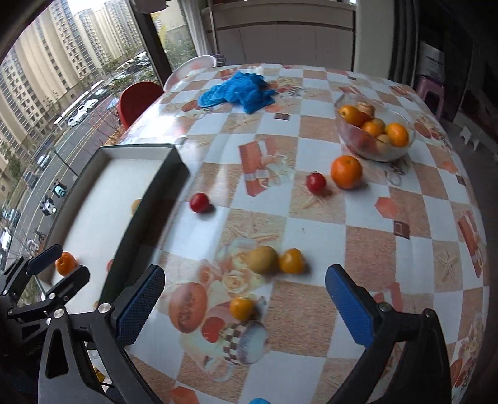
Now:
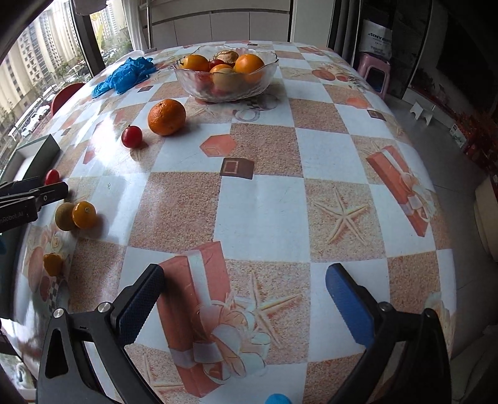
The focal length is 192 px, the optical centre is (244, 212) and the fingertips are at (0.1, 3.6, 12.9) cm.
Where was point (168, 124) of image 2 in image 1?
[353, 182]
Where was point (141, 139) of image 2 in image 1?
[325, 187]
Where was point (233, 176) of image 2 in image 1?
[400, 236]
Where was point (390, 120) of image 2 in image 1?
[468, 183]
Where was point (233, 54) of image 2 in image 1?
[371, 108]
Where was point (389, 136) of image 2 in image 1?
[468, 202]
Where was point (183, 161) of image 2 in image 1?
[368, 219]
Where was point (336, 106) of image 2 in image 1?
[439, 171]
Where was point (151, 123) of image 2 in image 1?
[338, 178]
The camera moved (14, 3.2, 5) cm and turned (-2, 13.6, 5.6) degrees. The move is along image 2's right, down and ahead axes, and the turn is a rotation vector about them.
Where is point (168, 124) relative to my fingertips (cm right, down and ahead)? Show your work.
Match in image 1: (353, 182)
Lens distortion: too large to triangulate
Depth ≈ 15.3 cm
Right of the camera ≈ -6.9 cm
Down from the camera ≈ -8.1 cm
From the fingertips = (right, down, depth) - fingertips = (-6.9, -8.1, 15.3) - (0.1, 3.6, 12.9) = (-7.0, -11.7, 2.4) cm
If I closed now, would that point be between the fingertips? no
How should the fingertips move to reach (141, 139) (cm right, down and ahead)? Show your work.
Match in image 1: (325, 187)
Lens distortion: too large to triangulate
Depth ≈ 16.1 cm
Right of the camera ≈ -10.3 cm
Down from the camera ≈ -7.3 cm
From the fingertips = (right, down, depth) - fingertips = (-10.3, -7.3, 16.1) - (0.1, 3.6, 12.9) = (-10.4, -10.9, 3.2) cm
If I closed now, would that point be between the fingertips? no
